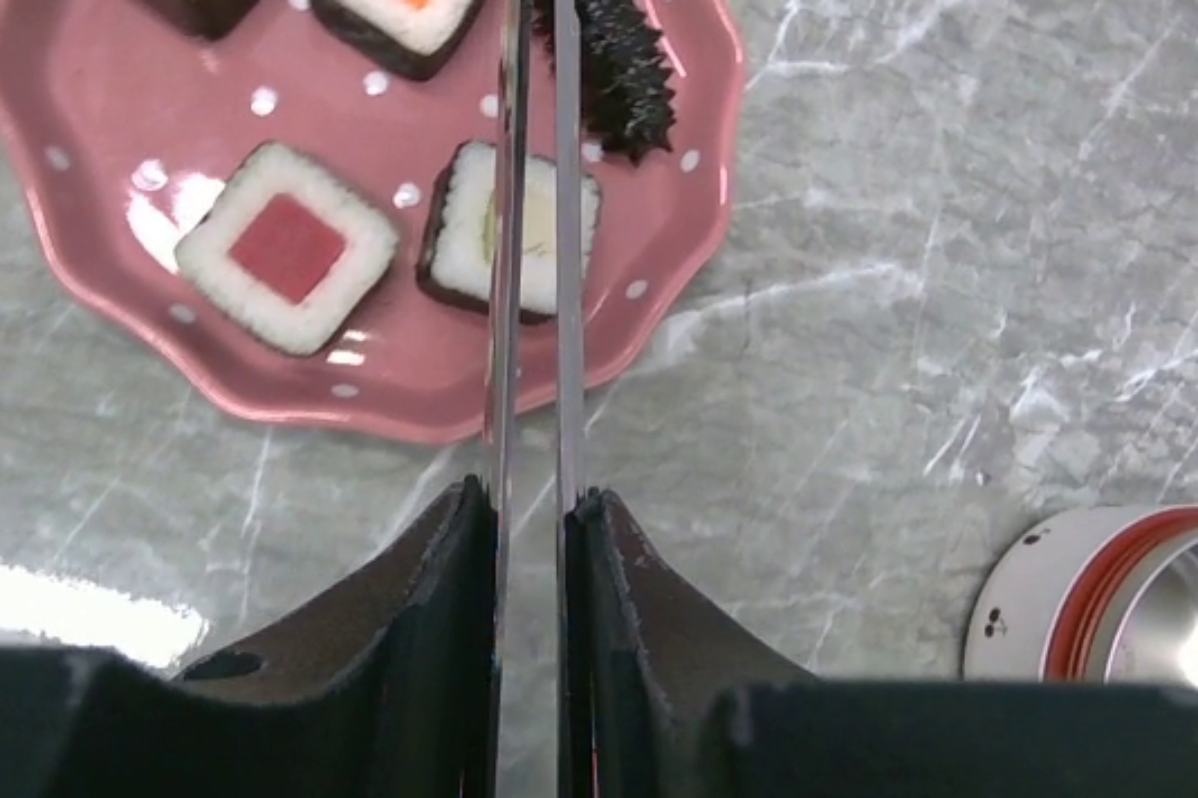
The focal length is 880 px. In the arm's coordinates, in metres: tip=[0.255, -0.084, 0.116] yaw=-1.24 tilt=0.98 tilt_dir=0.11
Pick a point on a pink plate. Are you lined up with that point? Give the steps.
Pink plate: pixel (122, 115)
Spot straight below the gripper: (437, 485)
Gap right in the picture ≈ -0.084 m
Gap up in the picture ≈ 0.093 m
Picture right, in the arm's axes = (cos(yaw), sin(yaw)) = (cos(-1.24), sin(-1.24)) = (0.325, -0.946)
Picture up, in the arm's axes = (-sin(yaw), cos(yaw)) = (0.946, 0.325)
Move = gap right * picture right + gap up * picture up = -0.084 * (0.325, -0.946) + 0.093 * (0.946, 0.325) = (0.061, 0.110) m
New position = tip + move = (0.255, -0.084) + (0.061, 0.110) = (0.316, 0.026) m
Distance to move = sqrt(0.061^2 + 0.110^2) = 0.126 m
Lined up (within 0.02 m)? 0.126 >= 0.02, so no
